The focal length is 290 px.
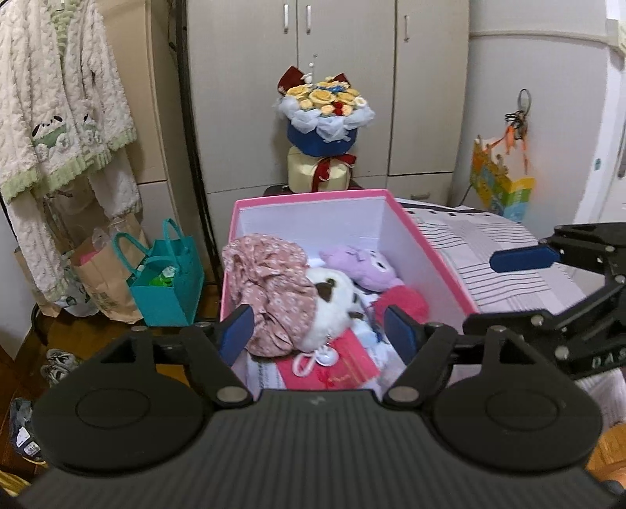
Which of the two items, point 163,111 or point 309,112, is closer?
point 309,112

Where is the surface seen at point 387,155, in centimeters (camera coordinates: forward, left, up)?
(108.8, -28.3, 33.7)

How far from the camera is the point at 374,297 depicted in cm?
35.2

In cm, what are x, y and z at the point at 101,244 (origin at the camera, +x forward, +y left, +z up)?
(84.2, 76.9, -1.2)

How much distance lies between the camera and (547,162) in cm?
66.0

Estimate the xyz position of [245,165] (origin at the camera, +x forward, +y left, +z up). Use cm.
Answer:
(98.3, 24.7, 26.9)

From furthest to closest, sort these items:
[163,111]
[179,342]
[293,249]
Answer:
1. [163,111]
2. [293,249]
3. [179,342]

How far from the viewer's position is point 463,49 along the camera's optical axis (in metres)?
0.875

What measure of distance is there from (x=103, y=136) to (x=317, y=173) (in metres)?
0.722

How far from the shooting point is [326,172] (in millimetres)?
835

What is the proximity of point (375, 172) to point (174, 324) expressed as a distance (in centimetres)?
93.7

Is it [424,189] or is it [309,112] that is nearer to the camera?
[309,112]

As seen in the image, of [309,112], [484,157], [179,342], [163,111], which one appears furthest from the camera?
[163,111]

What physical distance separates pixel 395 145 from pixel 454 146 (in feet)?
0.987

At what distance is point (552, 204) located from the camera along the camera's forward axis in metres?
0.668

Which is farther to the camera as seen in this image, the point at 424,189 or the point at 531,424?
the point at 424,189

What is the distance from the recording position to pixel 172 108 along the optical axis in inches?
39.18

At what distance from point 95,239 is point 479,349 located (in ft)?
3.807

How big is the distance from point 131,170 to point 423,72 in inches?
47.09

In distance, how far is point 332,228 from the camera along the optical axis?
1.338ft

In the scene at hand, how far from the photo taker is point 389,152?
3.550ft

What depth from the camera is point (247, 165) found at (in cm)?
98.3

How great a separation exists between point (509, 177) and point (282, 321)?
0.812 metres
